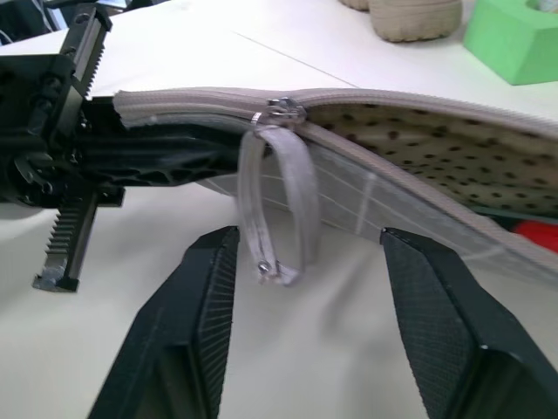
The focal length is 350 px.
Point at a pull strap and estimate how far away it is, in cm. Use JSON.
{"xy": [291, 150], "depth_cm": 9.7}
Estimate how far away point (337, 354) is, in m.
0.15
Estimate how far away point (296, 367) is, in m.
0.14
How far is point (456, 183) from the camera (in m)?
0.13
